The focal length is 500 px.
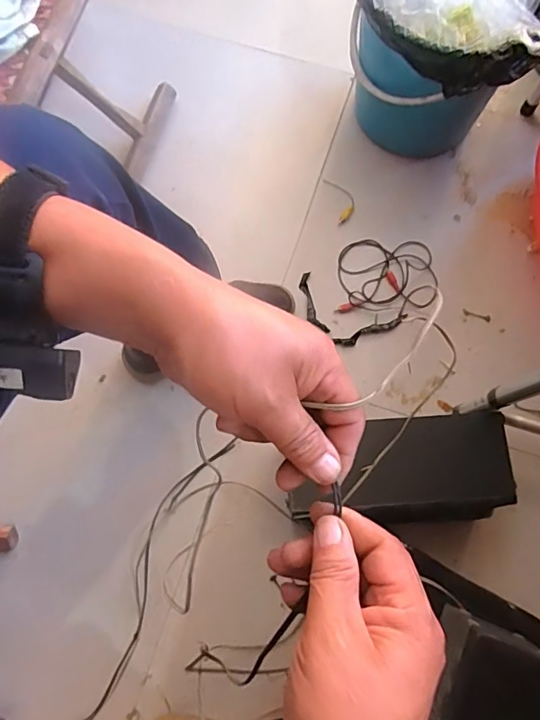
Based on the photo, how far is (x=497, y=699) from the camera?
46.4 centimetres

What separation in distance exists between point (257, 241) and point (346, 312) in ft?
0.635

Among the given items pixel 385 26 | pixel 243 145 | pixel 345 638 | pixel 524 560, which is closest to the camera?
pixel 345 638

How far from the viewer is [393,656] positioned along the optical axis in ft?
0.716

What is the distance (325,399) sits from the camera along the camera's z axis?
0.887 ft

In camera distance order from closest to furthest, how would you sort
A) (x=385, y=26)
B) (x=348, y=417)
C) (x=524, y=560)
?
1. (x=348, y=417)
2. (x=385, y=26)
3. (x=524, y=560)

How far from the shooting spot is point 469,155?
84.5cm

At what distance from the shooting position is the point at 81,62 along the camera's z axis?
0.964 metres

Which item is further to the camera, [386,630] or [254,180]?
[254,180]

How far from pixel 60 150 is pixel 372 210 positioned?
0.578 meters

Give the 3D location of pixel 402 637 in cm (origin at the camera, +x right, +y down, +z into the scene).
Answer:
(6.0, 12.6, 22.5)

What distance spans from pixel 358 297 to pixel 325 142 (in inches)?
11.34

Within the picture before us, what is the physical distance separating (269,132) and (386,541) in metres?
0.799

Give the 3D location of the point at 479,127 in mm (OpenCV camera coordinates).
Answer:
(370, -410, 860)

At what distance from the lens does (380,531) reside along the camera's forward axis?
0.263m

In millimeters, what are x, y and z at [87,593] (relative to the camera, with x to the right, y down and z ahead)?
(-248, 318, 692)

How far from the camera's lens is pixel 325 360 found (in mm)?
262

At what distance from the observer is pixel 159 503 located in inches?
28.55

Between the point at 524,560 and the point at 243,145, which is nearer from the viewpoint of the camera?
the point at 524,560

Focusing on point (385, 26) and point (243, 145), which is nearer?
point (385, 26)

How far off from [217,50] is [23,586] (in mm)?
954

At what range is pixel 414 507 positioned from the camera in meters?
0.615

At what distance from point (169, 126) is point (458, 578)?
2.768ft
